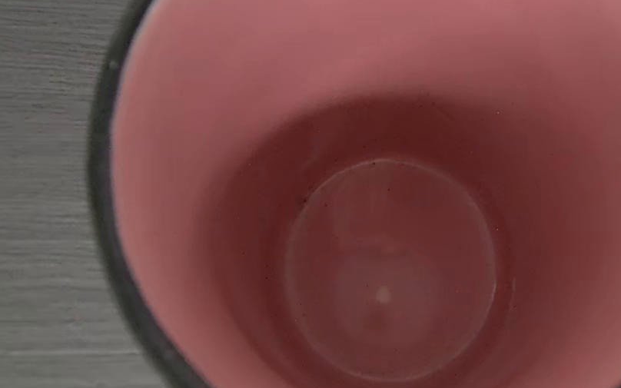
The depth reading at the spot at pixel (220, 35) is 3.5 inches.
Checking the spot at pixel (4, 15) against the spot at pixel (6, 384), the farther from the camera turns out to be the spot at pixel (4, 15).
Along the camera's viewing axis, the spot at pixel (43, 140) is 12.1 inches out.
